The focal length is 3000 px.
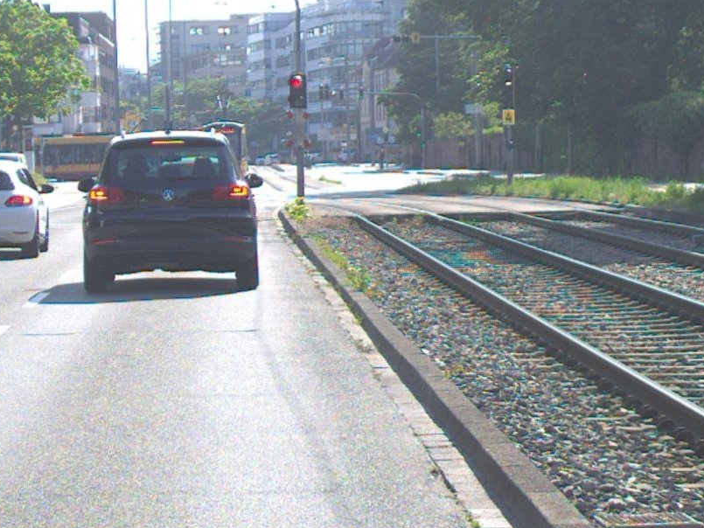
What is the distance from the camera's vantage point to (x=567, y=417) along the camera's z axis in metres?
15.0

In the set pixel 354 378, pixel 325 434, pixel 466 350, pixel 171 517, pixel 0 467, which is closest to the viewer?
pixel 171 517

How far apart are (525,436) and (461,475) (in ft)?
1.70

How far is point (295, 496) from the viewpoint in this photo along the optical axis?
12349 mm

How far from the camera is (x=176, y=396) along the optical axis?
16898mm

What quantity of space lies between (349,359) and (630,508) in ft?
26.7

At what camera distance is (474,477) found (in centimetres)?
1327

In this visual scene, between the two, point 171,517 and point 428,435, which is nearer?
point 171,517

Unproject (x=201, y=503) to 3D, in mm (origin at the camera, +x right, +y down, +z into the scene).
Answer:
(-611, 965, 12167)

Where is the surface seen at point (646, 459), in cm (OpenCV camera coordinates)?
(131, 86, 1344)

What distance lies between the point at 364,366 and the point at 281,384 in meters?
1.47

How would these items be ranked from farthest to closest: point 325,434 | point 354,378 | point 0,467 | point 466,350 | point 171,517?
point 466,350, point 354,378, point 325,434, point 0,467, point 171,517

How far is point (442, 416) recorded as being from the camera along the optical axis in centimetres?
1578

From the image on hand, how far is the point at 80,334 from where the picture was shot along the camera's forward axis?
22.1 m

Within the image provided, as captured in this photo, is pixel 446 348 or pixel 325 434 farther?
pixel 446 348

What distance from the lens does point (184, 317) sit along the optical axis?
940 inches

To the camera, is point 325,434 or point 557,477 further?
point 325,434

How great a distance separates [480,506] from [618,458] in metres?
1.53

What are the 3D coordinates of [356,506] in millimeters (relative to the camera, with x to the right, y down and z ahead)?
(17, 966, 12061)

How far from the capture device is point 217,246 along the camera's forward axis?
30340mm

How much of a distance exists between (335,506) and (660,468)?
175 centimetres

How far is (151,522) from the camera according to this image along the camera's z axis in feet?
38.2

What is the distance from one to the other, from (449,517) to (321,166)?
53.7 metres
